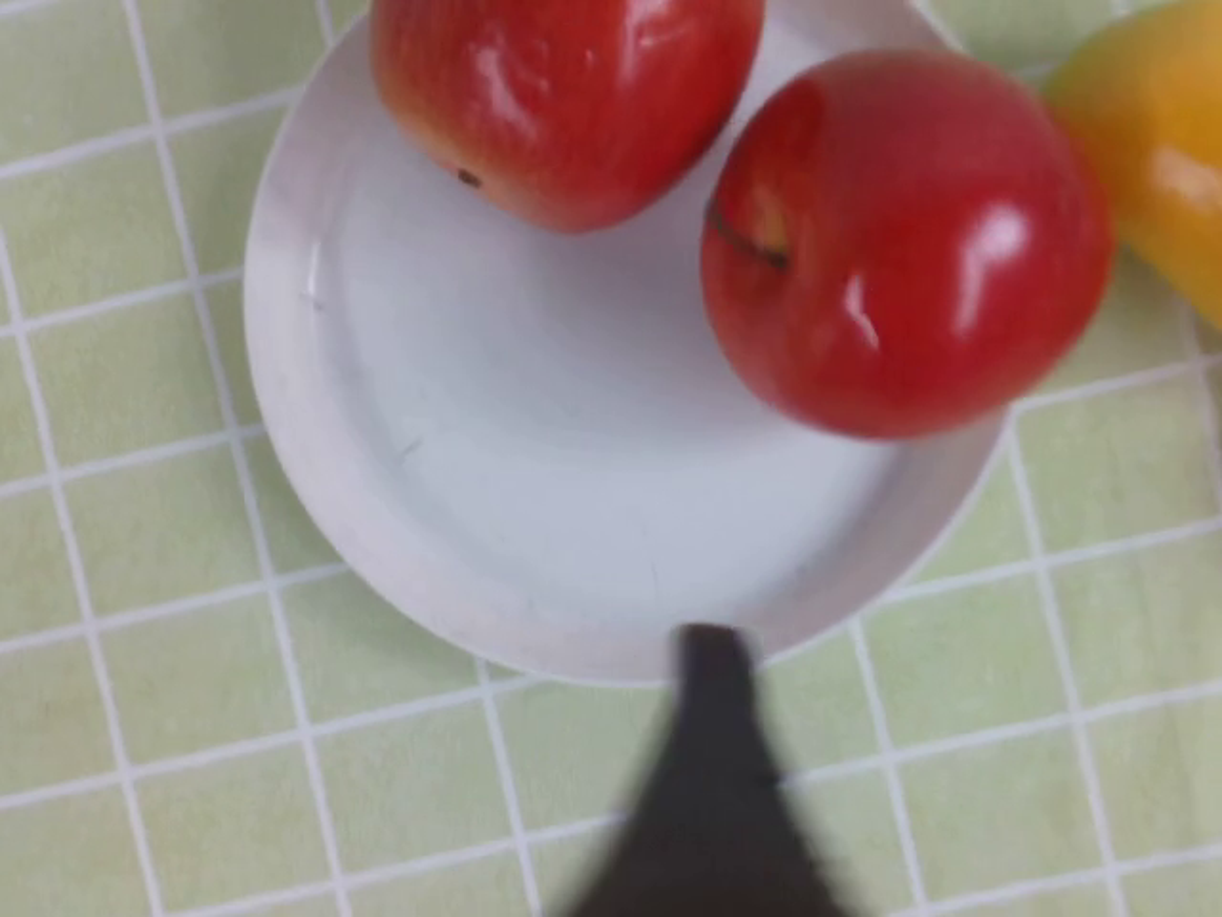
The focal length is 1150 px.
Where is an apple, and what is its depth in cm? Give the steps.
Location: (569, 109)
Edges: (394, 116), (730, 116)
Size in pixels = 730 − 394 = 336 px
True size ≈ 6.9 cm
Depth = focal length × true size ÷ size in pixels = 1150 × 6.9 ÷ 336 = 23.6 cm
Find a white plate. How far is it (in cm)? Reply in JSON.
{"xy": [516, 428], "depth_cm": 29.5}
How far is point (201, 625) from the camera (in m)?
0.301
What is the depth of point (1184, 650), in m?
0.288
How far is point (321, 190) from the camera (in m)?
0.289
